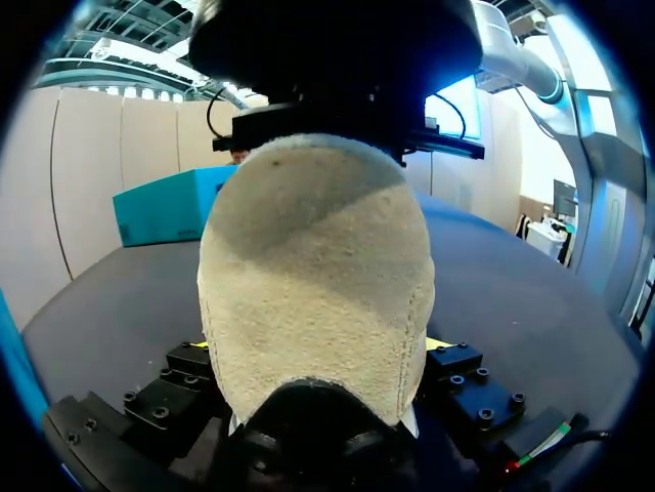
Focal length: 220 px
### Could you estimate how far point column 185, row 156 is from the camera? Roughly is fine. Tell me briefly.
Maybe 1.9 meters.

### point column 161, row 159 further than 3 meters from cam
No

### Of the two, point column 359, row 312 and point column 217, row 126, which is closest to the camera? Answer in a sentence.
Point column 359, row 312 is closer.

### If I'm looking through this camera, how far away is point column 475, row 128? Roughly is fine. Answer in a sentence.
Point column 475, row 128 sits about 1.3 meters away.

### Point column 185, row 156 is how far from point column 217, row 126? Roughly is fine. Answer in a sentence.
That's roughly 0.5 meters.

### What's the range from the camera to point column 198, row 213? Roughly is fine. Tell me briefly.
0.4 meters.

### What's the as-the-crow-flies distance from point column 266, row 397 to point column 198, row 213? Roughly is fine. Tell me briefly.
~0.4 meters

